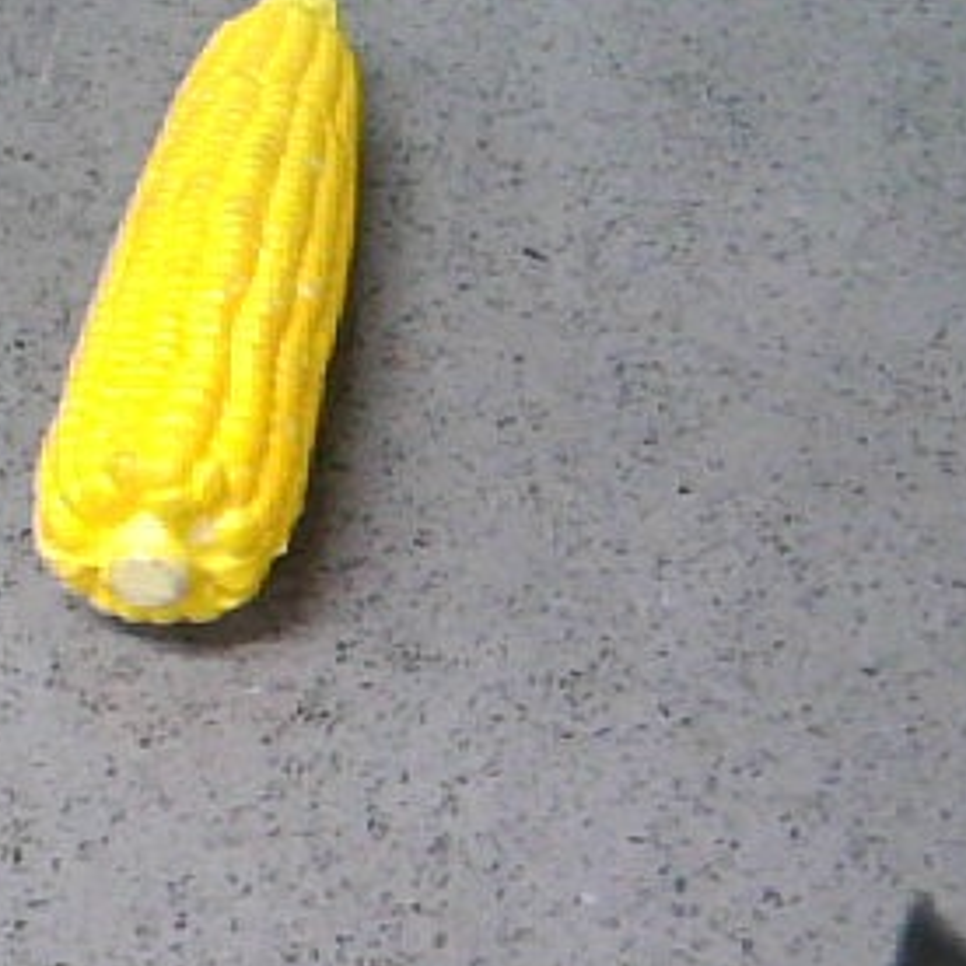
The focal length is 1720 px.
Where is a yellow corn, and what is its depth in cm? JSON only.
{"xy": [176, 460], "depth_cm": 29.4}
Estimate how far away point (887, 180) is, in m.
0.405
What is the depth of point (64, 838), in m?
0.305
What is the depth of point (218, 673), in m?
0.326
